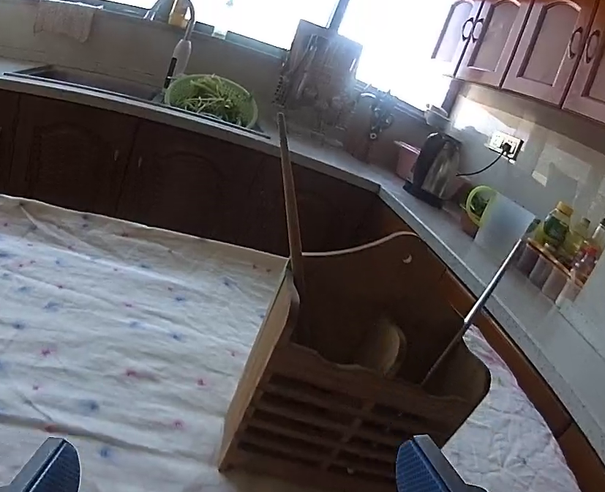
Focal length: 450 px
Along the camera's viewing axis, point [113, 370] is 12.7 inches out.
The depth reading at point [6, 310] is 12.8 inches.
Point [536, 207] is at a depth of 56.1 inches.
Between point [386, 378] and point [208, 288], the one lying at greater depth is point [208, 288].
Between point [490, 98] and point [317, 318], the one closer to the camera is point [317, 318].
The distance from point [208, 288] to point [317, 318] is 8.7 inches.
